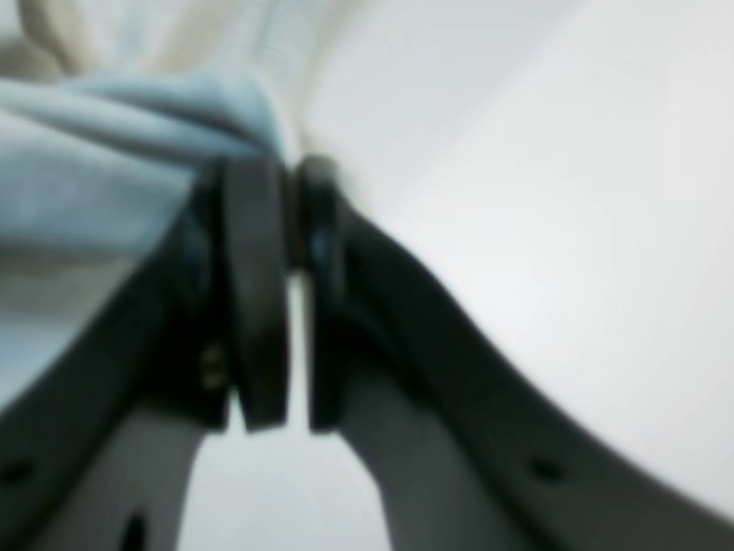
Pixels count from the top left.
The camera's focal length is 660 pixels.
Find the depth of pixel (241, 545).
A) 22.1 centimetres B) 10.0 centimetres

A

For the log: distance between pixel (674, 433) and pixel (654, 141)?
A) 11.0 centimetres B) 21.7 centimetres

A

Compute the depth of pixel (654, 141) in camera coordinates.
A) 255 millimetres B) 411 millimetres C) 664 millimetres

A

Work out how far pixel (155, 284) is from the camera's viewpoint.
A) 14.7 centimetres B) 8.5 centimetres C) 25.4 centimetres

B

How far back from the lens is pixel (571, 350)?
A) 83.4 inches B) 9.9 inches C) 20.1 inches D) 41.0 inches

B

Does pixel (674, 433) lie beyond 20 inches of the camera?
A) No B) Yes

A

